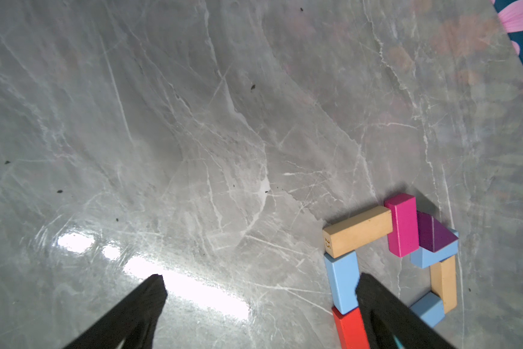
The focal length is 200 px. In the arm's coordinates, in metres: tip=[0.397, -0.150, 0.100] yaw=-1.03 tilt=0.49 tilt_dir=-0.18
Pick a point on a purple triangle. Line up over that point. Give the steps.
Purple triangle: pixel (434, 234)
Going straight down, the gripper lands at: (233, 221)
Offset right in the picture ≈ 0.211 m
Offset up in the picture ≈ -0.030 m
Picture right, in the arm's axes = (cos(yaw), sin(yaw)) = (cos(-1.03), sin(-1.03)) = (0.515, -0.857)
Picture up, in the arm's axes = (-sin(yaw), cos(yaw)) = (0.857, 0.515)
Move = offset right × picture right + offset up × picture up = 0.211 × (0.515, -0.857) + (-0.030) × (0.857, 0.515) = (0.083, -0.196) m
Goal = tip + move = (0.397, -0.150) + (0.083, -0.196) = (0.480, -0.346) m
Length of the move = √(0.083² + (-0.196)²) = 0.213 m
Lined up before moving (within 0.02 m)? 0.213 ≥ 0.02, so no
